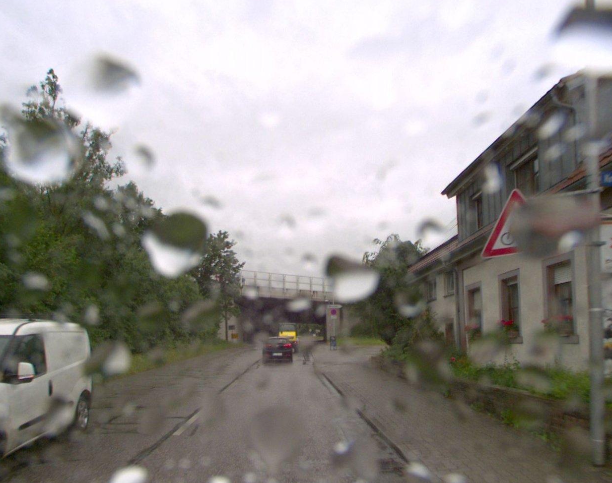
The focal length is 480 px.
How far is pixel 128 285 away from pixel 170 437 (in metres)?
22.3

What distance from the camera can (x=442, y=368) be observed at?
11314mm

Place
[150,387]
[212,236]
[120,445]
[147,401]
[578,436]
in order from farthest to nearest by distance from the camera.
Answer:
[212,236] → [150,387] → [147,401] → [120,445] → [578,436]

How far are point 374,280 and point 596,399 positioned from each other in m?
13.7

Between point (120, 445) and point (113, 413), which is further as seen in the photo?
point (113, 413)

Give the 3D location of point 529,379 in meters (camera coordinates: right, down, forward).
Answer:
(3.46, 2.16, 7.56)

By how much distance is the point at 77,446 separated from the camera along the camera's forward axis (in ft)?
19.3

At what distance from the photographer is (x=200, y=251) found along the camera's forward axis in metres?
57.4

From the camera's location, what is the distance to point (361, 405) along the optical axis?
9336 mm

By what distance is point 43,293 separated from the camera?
15231 mm

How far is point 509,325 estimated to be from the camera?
40.9 feet

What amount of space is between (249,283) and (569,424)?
6791 centimetres

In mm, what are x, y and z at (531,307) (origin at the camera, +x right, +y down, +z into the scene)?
(5244, 1605, 11734)

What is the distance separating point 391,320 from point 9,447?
1576cm

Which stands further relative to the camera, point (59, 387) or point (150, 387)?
point (150, 387)

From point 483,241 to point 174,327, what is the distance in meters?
34.2

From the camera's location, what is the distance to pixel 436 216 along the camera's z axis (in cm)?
613

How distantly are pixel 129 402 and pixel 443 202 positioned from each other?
789cm

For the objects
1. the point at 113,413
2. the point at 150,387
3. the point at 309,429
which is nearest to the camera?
the point at 309,429

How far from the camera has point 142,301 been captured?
28.0 m

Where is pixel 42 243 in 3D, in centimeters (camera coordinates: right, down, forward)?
(-1009, 8, 1785)

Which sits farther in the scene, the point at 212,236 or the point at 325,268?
the point at 212,236

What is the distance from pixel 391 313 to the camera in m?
19.3
